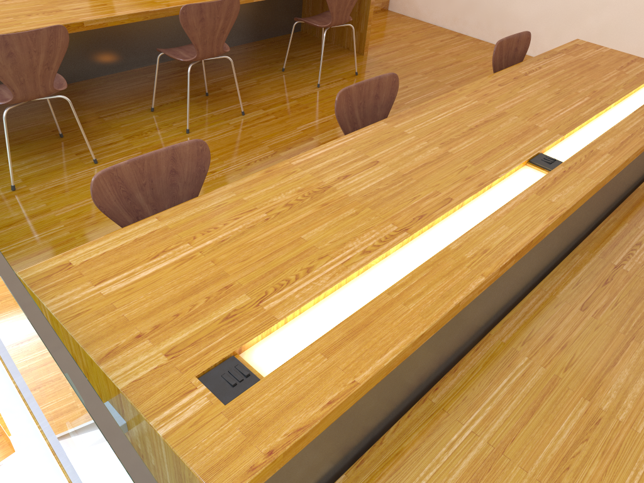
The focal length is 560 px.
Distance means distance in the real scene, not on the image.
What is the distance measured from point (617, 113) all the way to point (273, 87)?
220 cm

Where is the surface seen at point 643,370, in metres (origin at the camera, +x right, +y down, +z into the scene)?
(0.94, 0.38, 1.63)

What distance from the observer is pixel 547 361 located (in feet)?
5.35

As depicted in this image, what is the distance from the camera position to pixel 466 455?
1360 millimetres

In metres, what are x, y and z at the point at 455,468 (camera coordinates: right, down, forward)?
(0.32, 0.54, 1.33)

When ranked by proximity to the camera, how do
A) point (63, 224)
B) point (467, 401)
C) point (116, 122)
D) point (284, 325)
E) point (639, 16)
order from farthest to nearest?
point (639, 16) → point (116, 122) → point (63, 224) → point (467, 401) → point (284, 325)

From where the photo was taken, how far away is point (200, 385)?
1.08 meters

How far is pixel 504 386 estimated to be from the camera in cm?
154

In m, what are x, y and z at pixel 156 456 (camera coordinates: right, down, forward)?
(-0.31, 0.41, 1.06)

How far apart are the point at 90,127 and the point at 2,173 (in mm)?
595

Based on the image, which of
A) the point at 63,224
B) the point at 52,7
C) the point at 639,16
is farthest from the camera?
the point at 639,16

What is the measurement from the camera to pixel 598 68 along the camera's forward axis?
283cm

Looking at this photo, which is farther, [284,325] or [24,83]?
[24,83]

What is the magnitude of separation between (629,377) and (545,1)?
13.0 ft

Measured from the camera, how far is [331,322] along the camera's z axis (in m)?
1.28

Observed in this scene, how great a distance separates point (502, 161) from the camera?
75.9 inches

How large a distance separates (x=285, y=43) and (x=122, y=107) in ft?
5.63

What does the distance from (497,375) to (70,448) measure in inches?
43.3

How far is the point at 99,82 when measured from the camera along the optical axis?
144 inches

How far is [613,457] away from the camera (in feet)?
4.56

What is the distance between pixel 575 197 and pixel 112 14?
7.88ft

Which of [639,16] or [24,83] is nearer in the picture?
[24,83]
